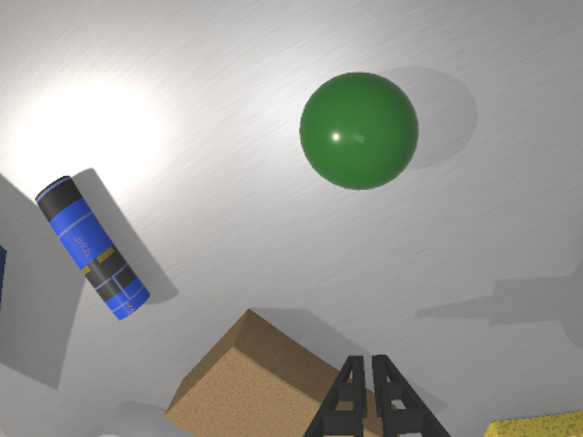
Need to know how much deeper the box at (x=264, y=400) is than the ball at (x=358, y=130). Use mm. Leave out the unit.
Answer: 52
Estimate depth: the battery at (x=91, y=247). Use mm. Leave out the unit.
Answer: 162
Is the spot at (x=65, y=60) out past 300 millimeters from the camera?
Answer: No.
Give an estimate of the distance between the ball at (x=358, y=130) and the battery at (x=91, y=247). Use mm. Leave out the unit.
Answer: 128
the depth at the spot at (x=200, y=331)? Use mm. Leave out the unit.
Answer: 190
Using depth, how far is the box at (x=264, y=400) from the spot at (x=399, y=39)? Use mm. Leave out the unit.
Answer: 158
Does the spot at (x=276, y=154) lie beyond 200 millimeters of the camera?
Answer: No.
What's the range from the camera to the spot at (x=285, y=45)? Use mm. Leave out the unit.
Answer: 139
